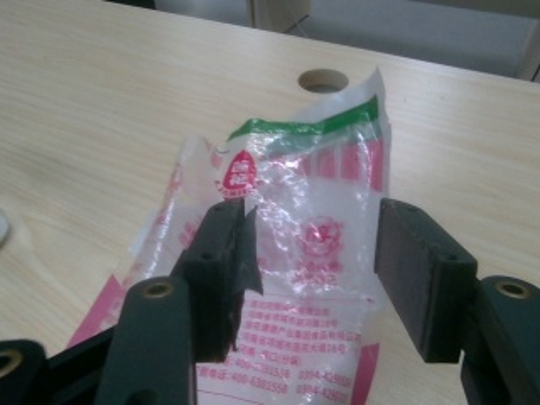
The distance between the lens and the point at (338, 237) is 15.2 cm.
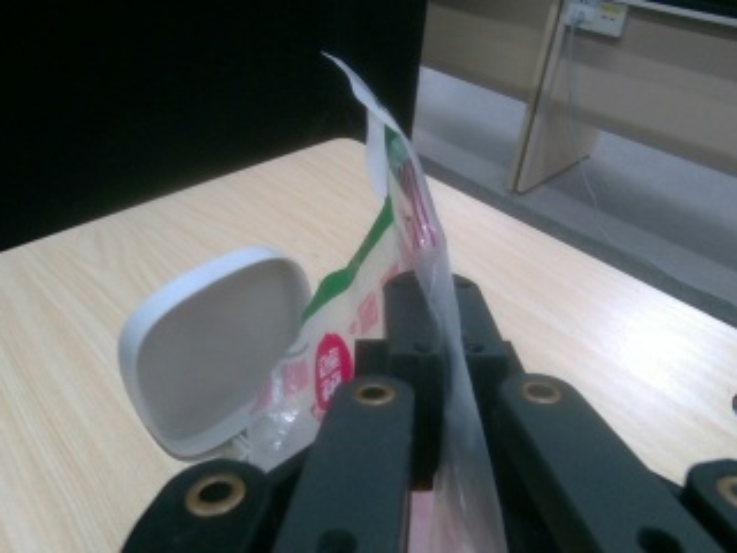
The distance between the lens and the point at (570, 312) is 42.7 cm.
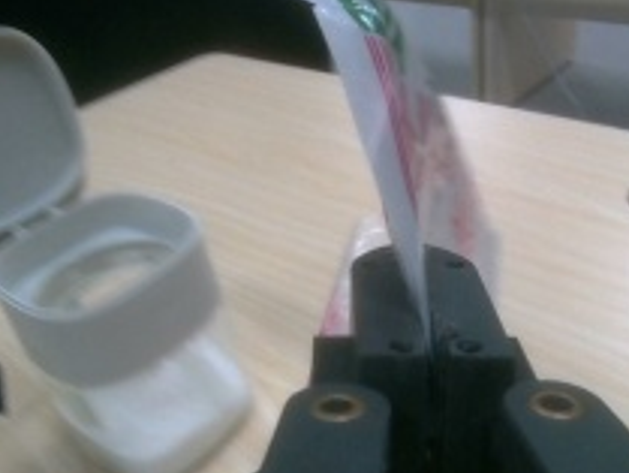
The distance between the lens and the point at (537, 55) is 200.7 cm.
